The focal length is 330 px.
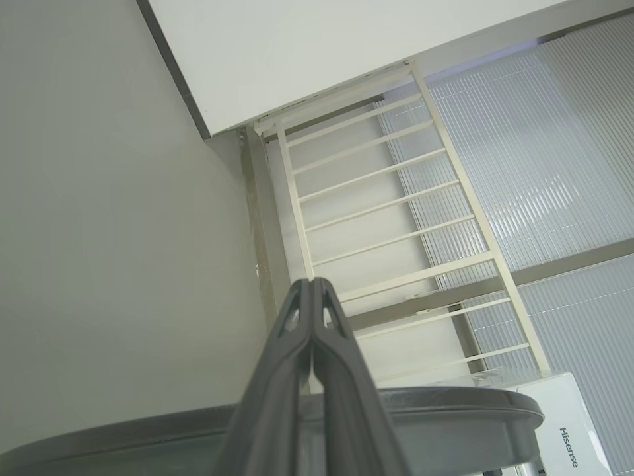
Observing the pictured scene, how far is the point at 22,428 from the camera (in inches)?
18.23

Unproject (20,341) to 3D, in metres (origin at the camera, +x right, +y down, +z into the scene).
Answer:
(-0.472, 0.165, 0.500)

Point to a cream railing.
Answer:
(389, 229)

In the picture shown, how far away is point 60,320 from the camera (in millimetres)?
569

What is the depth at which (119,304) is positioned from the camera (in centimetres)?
69.6

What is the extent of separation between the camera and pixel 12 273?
0.519 metres

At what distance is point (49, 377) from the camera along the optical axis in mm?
523

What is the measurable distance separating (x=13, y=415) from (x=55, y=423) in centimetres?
6.7

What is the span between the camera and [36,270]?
0.559 meters

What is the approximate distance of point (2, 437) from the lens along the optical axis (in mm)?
435

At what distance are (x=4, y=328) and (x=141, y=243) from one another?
0.356 meters

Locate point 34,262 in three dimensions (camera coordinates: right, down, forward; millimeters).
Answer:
(-501, 44, 559)

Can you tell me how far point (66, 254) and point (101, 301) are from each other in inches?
4.54

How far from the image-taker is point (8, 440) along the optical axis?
44.0cm
